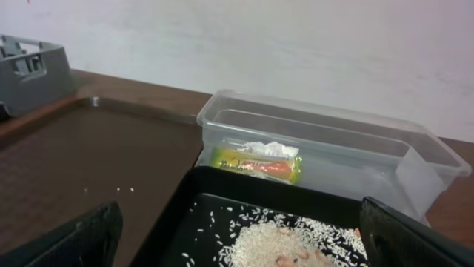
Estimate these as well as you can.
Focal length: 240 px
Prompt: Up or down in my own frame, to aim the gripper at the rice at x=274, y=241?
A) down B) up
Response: A

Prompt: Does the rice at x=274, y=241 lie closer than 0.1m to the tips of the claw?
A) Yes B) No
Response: B

